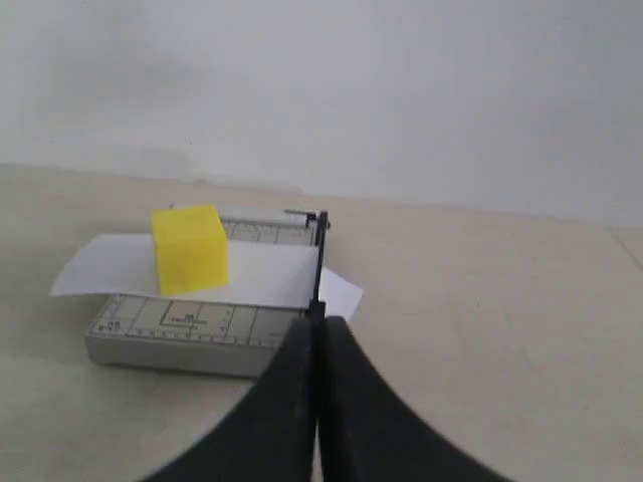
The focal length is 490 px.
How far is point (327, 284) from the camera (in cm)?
52.9
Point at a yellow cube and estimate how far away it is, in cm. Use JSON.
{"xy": [191, 241], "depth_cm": 43.6}
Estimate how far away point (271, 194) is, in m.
0.728
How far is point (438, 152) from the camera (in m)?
0.677
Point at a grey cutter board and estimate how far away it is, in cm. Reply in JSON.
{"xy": [233, 340], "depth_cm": 41.2}
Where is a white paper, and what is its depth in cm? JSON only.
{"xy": [271, 275], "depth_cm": 49.3}
